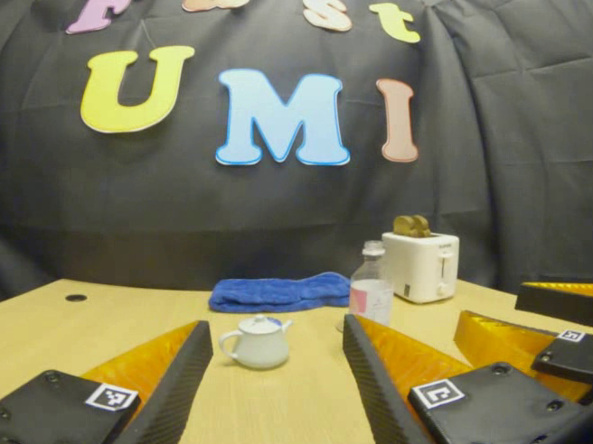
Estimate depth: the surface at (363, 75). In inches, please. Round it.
33 inches
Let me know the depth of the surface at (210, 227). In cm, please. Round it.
75 centimeters
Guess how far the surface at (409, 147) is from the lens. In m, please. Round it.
0.88 meters
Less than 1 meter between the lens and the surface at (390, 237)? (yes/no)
yes
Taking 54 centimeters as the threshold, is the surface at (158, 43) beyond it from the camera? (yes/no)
yes
